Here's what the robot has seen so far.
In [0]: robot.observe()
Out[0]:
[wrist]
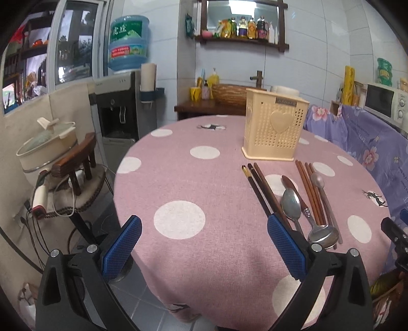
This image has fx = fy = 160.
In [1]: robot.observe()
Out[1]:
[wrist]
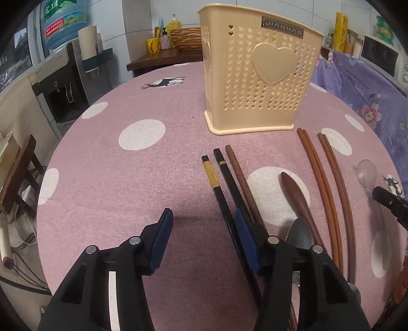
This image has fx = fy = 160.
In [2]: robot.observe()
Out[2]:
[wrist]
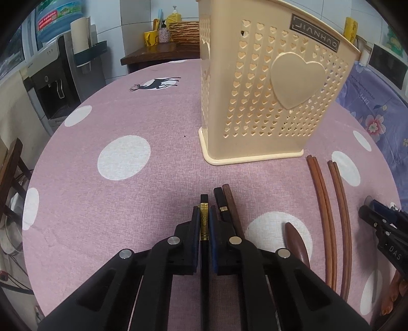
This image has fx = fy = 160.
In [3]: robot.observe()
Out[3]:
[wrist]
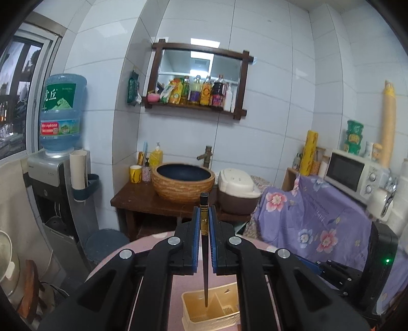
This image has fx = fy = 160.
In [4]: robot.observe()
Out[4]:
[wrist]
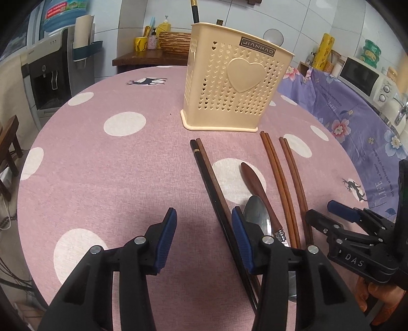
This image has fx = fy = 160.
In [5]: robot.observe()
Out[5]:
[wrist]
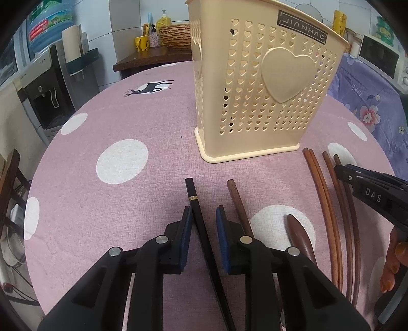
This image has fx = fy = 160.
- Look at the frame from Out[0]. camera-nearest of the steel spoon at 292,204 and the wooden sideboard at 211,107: The steel spoon.
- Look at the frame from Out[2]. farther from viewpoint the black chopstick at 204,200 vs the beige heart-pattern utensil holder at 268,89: The black chopstick.
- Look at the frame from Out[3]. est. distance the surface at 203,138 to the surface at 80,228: 1036 mm.
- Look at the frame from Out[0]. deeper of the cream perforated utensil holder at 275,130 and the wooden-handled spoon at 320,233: The cream perforated utensil holder.
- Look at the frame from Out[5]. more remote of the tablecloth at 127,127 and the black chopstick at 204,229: The tablecloth.
